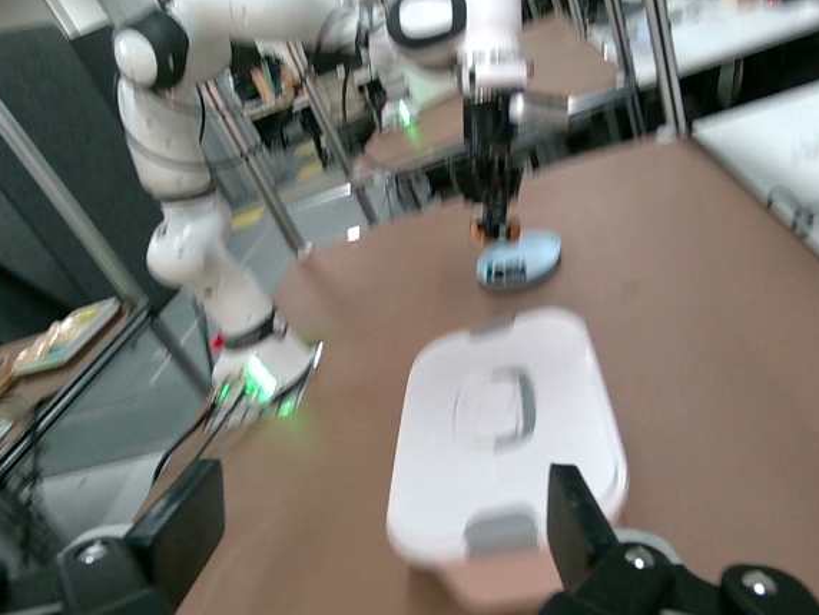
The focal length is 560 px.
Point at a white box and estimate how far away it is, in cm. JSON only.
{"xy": [504, 399], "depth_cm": 60.5}
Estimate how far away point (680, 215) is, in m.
1.106
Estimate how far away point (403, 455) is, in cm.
59.3
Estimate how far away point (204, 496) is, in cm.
13.7
